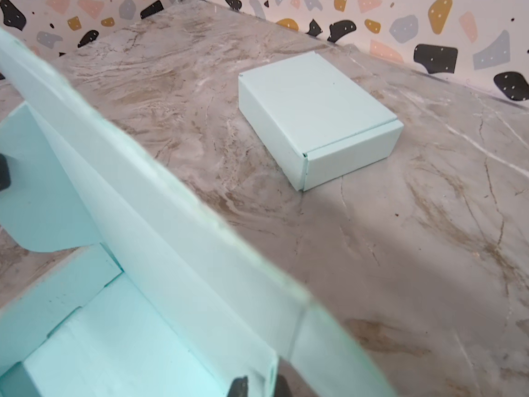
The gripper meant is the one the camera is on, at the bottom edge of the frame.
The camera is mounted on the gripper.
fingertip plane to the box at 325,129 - 22.4 cm
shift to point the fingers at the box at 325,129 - Right 6.5 cm; up 2.6 cm
